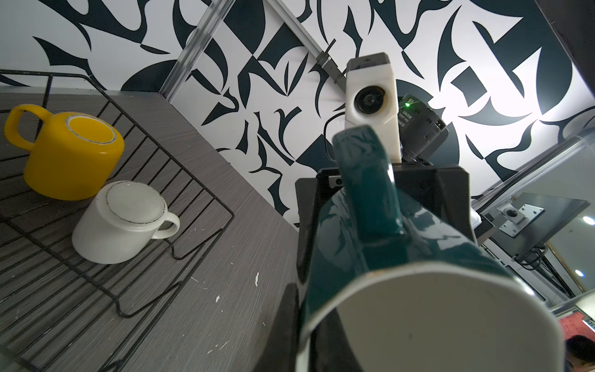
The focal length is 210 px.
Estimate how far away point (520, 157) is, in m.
0.648
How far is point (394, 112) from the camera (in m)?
0.150
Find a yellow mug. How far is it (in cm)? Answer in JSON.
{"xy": [77, 149], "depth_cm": 27.0}
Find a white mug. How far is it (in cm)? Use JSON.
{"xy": [122, 219], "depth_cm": 26.5}
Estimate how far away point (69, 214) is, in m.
0.310
